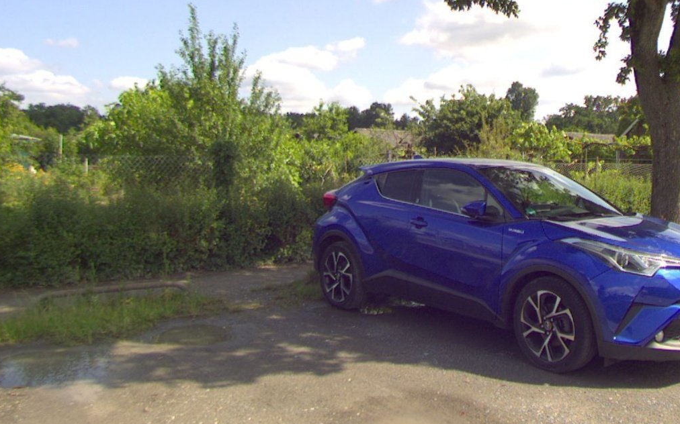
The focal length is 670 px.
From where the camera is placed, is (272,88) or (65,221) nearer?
(65,221)

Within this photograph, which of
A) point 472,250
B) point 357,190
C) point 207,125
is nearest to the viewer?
point 472,250

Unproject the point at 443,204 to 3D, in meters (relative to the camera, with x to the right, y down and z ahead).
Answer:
(0.95, -0.06, 6.09)

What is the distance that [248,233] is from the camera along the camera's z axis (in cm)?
948

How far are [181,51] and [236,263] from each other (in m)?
5.27

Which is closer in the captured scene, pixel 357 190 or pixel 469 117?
pixel 357 190

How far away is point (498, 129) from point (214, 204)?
16610 mm

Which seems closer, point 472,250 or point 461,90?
point 472,250

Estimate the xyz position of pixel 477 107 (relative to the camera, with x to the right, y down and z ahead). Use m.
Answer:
(5.63, -4.12, 26.69)

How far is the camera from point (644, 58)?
7390 mm

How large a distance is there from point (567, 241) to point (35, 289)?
5933mm

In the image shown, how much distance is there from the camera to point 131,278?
8.47m

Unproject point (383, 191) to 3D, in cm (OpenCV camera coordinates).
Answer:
(43, -20, 657)

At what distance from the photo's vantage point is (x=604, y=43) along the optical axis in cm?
798

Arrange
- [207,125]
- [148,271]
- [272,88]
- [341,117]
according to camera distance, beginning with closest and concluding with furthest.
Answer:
[148,271], [207,125], [272,88], [341,117]

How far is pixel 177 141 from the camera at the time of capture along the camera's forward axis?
13.4 meters

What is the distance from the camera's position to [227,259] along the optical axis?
9.42 m

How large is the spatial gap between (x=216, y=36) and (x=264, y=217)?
16.9 feet

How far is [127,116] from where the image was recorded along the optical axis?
14.6 m

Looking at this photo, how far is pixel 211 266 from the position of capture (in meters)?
9.20

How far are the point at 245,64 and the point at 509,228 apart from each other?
34.4ft

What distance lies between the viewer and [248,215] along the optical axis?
9.56 meters

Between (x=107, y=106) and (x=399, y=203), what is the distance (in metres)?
10.1
